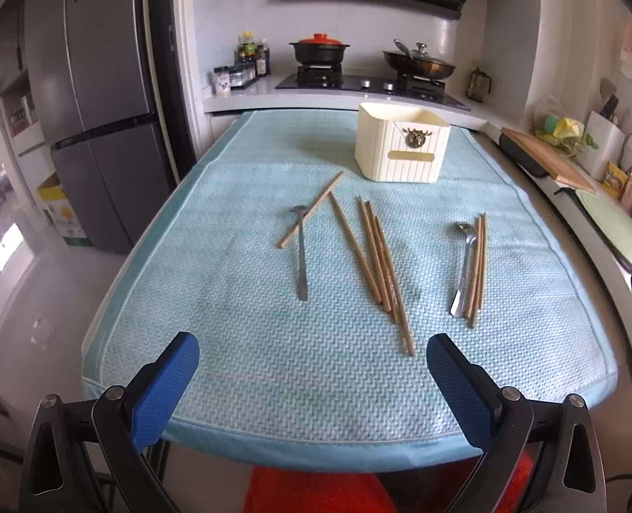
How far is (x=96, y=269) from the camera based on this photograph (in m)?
1.296

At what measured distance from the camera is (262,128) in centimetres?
71.4

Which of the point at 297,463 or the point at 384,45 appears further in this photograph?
the point at 384,45

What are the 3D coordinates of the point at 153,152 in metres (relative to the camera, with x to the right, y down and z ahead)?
(-0.649, -0.421, 0.895)

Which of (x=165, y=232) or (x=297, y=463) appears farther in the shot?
(x=165, y=232)

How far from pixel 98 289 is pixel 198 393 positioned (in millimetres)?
1496

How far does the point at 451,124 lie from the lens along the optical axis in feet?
2.642

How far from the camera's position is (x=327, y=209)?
1.441ft

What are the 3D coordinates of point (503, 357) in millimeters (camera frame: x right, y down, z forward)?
(223, 119, 251)

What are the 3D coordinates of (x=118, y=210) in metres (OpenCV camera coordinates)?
(-1.019, -0.239, 1.124)

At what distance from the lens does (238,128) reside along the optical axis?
718mm

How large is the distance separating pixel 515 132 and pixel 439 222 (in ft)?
2.076

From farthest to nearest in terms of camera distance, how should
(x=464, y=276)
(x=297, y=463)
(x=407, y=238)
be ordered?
(x=407, y=238) → (x=464, y=276) → (x=297, y=463)

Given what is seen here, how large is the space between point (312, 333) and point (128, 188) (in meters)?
1.214

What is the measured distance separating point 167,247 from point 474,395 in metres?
0.413

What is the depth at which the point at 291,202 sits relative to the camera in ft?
1.481

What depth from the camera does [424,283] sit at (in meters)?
0.330

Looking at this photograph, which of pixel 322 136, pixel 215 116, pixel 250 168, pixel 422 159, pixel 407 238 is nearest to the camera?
pixel 407 238

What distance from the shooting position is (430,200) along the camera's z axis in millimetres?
473

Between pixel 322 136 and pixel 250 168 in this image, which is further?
pixel 322 136

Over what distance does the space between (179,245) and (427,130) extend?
46.0cm

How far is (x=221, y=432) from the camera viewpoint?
0.208 meters

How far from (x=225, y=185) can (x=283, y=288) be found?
27.5 centimetres
